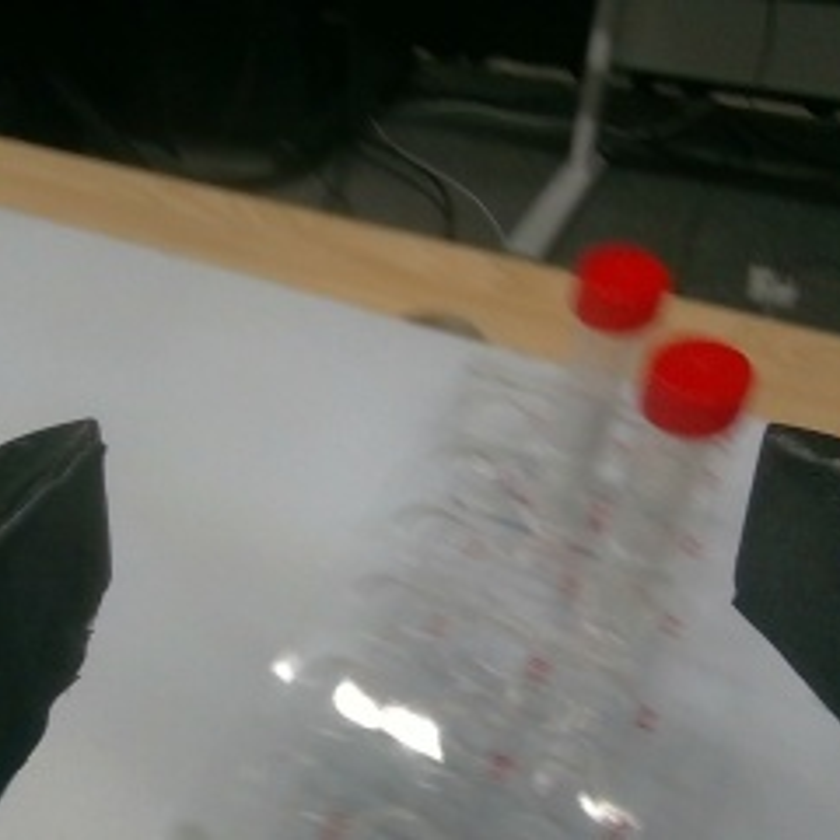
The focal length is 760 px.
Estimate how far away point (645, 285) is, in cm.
17.1
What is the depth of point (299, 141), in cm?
165.0
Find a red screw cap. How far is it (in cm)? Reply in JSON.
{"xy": [621, 288], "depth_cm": 17.1}
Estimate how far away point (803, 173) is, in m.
1.619
